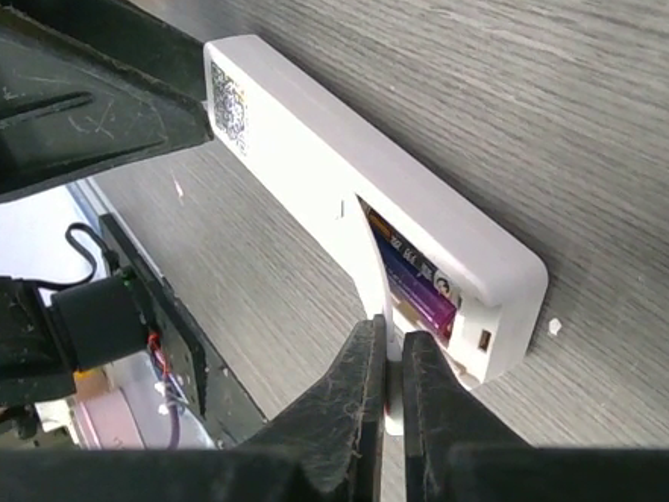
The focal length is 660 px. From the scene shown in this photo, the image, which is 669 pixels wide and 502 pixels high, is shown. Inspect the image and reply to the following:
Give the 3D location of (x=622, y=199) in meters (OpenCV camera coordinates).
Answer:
(0.058, -0.010, 0.125)

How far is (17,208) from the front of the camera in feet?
2.49

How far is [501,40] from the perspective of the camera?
0.14 m

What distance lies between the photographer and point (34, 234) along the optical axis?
782 millimetres

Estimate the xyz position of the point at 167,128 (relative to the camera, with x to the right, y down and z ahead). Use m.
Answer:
(-0.053, -0.040, 0.222)

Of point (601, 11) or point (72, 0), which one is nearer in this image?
point (601, 11)

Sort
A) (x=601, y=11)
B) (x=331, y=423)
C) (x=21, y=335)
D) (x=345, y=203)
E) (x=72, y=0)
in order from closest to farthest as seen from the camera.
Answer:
1. (x=331, y=423)
2. (x=601, y=11)
3. (x=345, y=203)
4. (x=72, y=0)
5. (x=21, y=335)

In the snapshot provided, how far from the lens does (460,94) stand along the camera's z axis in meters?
0.16

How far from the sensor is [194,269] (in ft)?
1.33

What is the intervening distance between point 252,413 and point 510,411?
24.2cm

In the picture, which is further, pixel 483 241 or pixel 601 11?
pixel 483 241

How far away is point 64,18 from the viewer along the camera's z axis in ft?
0.83

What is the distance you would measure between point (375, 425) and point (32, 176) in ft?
0.60

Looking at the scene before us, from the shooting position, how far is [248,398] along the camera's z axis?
1.290 feet

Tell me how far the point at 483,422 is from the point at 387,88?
0.389 feet

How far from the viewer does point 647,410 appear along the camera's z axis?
13.5 centimetres

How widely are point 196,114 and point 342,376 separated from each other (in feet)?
0.46

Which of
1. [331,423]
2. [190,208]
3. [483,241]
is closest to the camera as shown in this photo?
[331,423]

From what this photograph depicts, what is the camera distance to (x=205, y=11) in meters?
0.28

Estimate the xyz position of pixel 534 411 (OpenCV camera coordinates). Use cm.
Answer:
(5.3, 4.3, 16.8)

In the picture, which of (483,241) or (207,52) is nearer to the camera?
(483,241)

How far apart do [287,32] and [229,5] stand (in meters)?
0.04

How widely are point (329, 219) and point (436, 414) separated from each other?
0.343 feet
